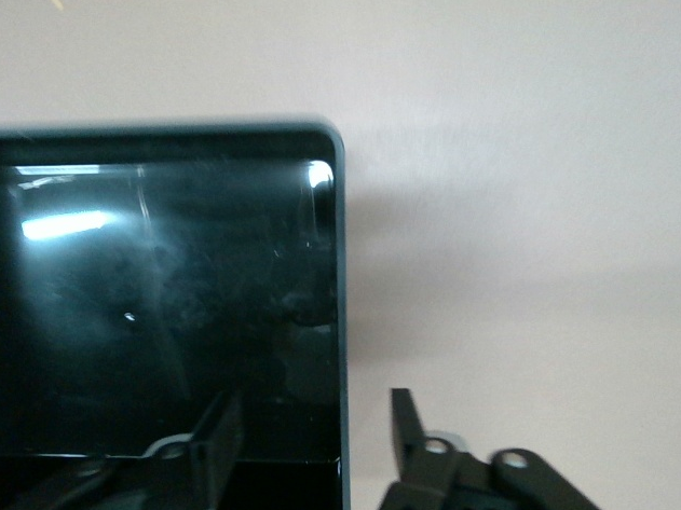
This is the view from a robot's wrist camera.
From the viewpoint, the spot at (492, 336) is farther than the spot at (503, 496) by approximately 18.1 centimeters.
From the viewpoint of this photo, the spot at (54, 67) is 27.0 centimeters away.
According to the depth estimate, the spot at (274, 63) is 26.1 centimeters from the camera.
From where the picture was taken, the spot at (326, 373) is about 29.1 centimeters away.
